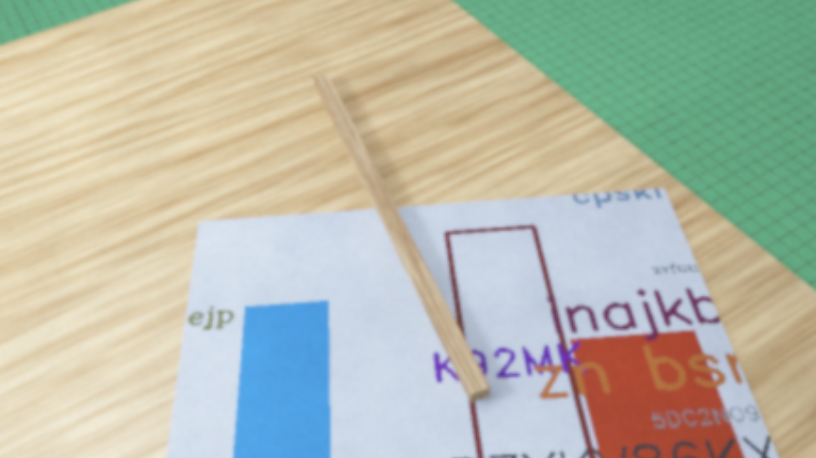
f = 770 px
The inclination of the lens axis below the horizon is 49 deg.
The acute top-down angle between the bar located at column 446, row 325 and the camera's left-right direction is 69 deg.
